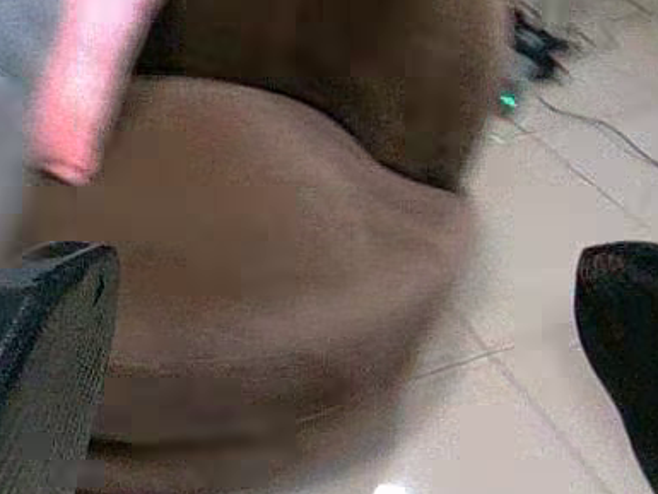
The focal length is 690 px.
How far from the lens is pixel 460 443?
0.957 meters

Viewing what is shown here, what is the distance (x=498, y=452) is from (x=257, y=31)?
2.132 feet

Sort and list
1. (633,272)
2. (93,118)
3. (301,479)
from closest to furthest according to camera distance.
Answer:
(633,272) < (93,118) < (301,479)

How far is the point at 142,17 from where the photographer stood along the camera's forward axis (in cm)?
81.5

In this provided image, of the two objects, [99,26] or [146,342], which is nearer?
[146,342]

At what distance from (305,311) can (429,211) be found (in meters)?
0.235

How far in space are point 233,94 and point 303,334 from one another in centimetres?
41.3

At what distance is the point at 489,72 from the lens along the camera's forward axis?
0.773 m

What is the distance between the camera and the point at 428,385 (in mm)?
1026

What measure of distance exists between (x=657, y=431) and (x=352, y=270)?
0.606 metres

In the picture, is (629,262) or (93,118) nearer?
(629,262)

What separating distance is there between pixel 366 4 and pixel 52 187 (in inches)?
16.83

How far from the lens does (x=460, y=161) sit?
2.697 ft

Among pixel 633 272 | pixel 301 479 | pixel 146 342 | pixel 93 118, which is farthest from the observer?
pixel 301 479

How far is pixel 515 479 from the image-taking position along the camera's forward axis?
92.4 centimetres

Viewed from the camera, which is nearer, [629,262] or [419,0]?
[629,262]

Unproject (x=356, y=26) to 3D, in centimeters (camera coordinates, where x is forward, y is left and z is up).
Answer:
(84.7, -3.3, 27.2)

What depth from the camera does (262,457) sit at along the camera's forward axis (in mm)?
771

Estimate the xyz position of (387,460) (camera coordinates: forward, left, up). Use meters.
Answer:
(0.922, -0.073, -0.276)

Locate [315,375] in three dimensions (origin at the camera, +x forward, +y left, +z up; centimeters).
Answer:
(66.7, 1.4, -12.1)

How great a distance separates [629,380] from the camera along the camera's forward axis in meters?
0.094

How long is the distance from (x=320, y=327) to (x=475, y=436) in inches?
16.56

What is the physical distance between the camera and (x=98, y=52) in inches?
29.19
